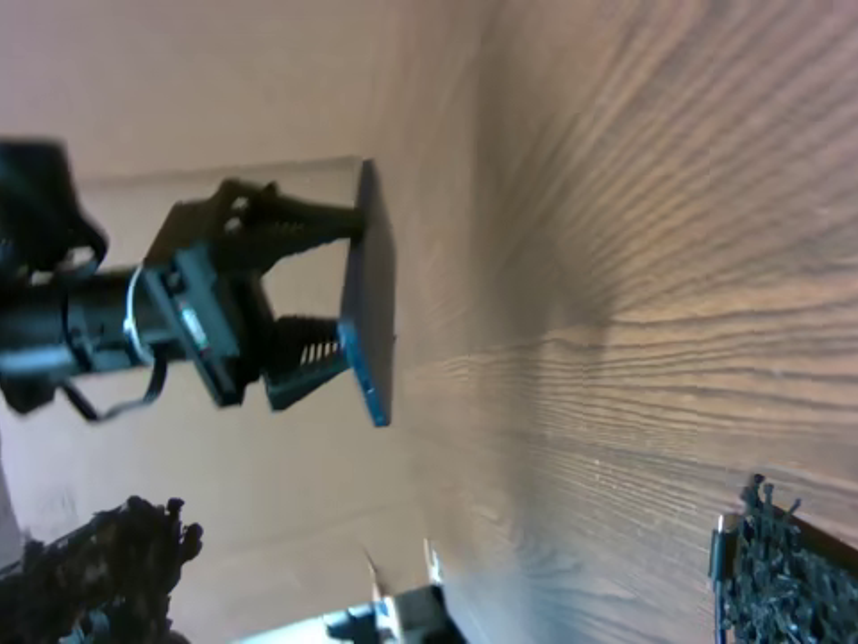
Input: In the direction the gripper is pointing, how far off is the phone at (x=365, y=294) in mm? Answer in JSON.
Output: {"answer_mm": 186}
Input: How should I move, left or right, to get my gripper in line with the phone at (x=365, y=294)? Answer in JSON.
Output: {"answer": "left"}
